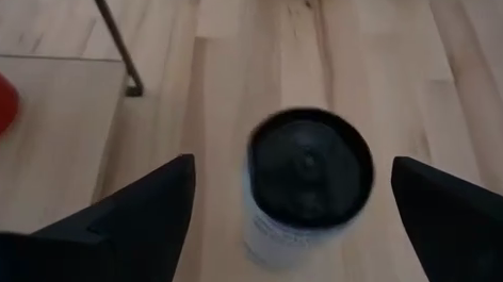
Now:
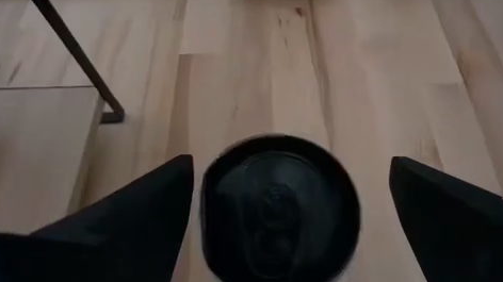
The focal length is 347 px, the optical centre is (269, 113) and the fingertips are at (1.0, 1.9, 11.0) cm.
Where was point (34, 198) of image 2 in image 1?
[68, 161]
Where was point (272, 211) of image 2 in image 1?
[309, 170]
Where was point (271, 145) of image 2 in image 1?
[303, 115]
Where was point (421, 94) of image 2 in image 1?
[415, 88]
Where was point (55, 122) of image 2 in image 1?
[87, 93]
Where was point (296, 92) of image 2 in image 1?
[303, 77]
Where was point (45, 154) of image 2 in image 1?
[77, 122]
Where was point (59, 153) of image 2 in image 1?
[91, 121]
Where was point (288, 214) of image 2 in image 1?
[318, 170]
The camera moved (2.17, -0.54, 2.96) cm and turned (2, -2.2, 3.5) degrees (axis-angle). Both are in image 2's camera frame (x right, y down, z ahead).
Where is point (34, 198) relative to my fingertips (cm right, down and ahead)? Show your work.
Match in image 1: (68, 161)
Lens distortion: small
With the camera's turn undone = (68, 161) rotated by (-2, 2.2, -3.5) degrees = (88, 184)
Disparity in x = 88 − 34 = 54 px
Pixels from centre = 88 − 269 = -181 px
Depth = (focal length × move right − pixels from centre × move ahead) ÷ disparity = (347 × 2.17 − (-181) × 2.96) ÷ 54 = (752.99 − (-535.76)) ÷ 54 = 1288.75 ÷ 54 = 23.9 cm
Right of the camera ≈ -16.4 cm
Down from the camera ≈ 6.0 cm
Offset = (right, down, depth) − fingertips = (-16.4, 6.0, 23.9) − (1.0, 1.9, 11.0) = (-17.4, 4.1, 12.9) cm
Would closing now pinch that exact spot? no
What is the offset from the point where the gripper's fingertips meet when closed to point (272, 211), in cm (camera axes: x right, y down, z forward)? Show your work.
Match in image 1: (309, 170)
Lens distortion: small
With the camera's turn undone = (309, 170) rotated by (-2, 2.2, -3.5) degrees = (327, 180)
Disparity in x = 327 − 272 = 55 px
Pixels from centre = 327 − 269 = 58 px
Depth = (focal length × move right − pixels from centre × move ahead) ÷ disparity = (347 × 2.17 − 58 × 2.96) ÷ 55 = (752.99 − 171.68) ÷ 55 = 581.31 ÷ 55 = 10.6 cm
Right of the camera = (x − centre x) × depth ÷ focal length = (272 − 269) × 10.6 ÷ 347 = 0.1 cm
Down from the camera = (y − centre y) × depth ÷ focal length = (211 − 113) × 10.6 ÷ 347 = 3.0 cm
Offset = (right, down, depth) − fingertips = (0.1, 3.0, 10.6) − (1.0, 1.9, 11.0) = (-0.9, 1.1, -0.4) cm
Would closing now pinch that exact spot? yes
